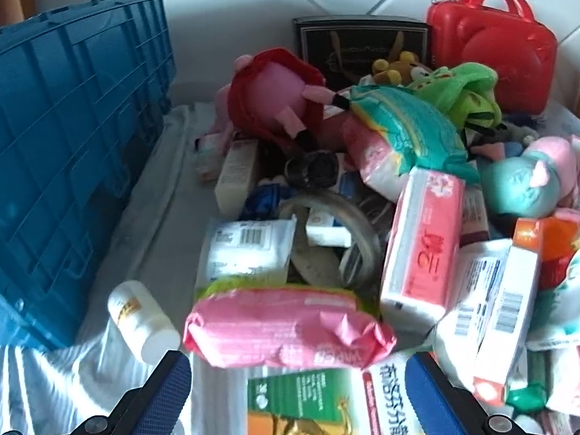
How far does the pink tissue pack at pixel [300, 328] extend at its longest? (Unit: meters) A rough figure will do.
0.14 m.
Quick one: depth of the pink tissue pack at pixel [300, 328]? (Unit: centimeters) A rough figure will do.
21 cm.
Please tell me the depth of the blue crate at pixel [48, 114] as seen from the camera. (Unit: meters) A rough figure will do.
0.21 m.
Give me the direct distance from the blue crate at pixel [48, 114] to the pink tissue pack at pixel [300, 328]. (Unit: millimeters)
273 mm.
